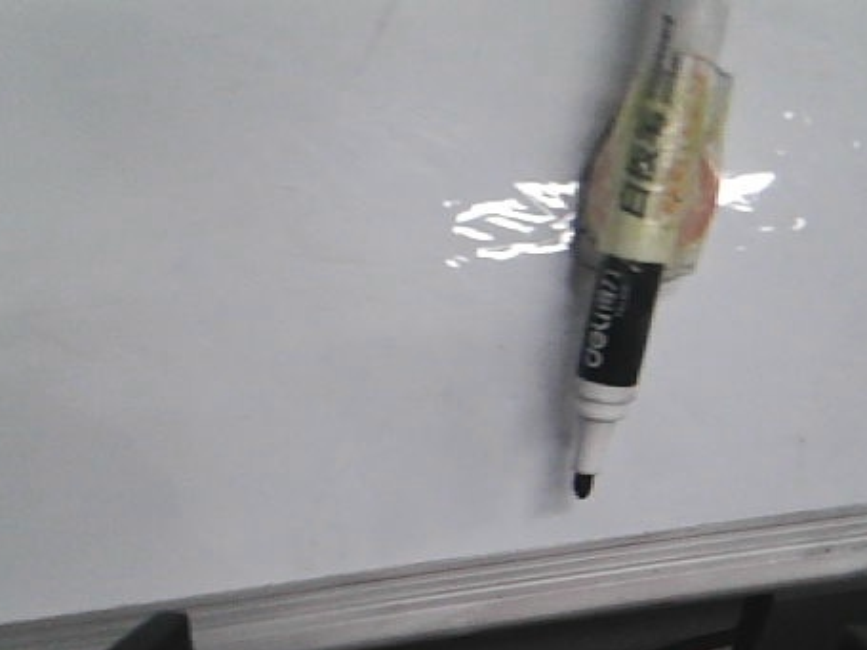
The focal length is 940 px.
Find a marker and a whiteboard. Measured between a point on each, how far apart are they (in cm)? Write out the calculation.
Marker: pixel (652, 191), depth ≈ 19.2 cm
Whiteboard: pixel (220, 347), depth ≈ 21.3 cm
Offset in the image plane ≈ 9.9 cm
Depth offset = 21.3 - 19.2 = 2.1 cm
Total distance = √(offset in the image plane² + depth offset²) = √(9.9² + 2.1²) = 10.1 cm
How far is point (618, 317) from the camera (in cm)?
20.0
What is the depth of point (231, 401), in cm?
21.6
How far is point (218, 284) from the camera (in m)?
0.209
